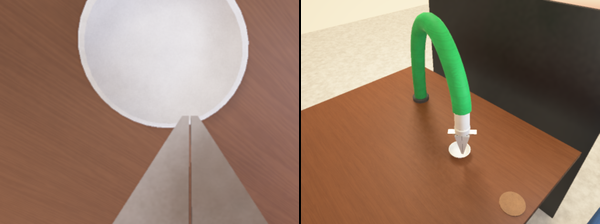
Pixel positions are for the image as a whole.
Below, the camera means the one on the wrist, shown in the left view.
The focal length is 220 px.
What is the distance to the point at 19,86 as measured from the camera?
170mm

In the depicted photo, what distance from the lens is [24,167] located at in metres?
0.213

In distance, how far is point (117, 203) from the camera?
22.8 cm

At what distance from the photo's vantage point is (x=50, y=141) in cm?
19.4

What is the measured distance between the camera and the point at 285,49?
12.9 centimetres

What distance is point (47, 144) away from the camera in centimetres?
19.6

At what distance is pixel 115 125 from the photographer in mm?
178

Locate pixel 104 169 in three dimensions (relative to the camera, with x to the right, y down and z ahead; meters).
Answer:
(-0.037, 0.051, 0.204)

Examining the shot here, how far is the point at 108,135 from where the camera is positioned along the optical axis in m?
0.184

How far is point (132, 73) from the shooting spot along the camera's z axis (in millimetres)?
147

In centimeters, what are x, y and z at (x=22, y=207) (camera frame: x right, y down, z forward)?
(-12.2, 9.5, 24.4)
